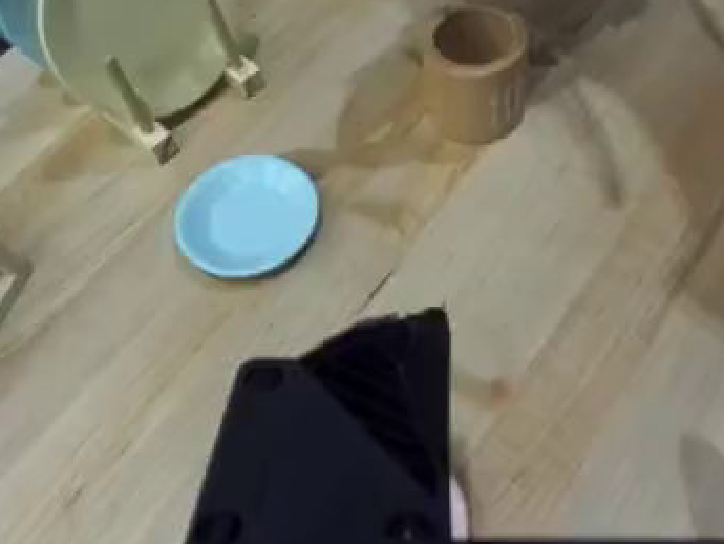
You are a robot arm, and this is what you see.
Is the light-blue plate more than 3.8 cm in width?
Yes.
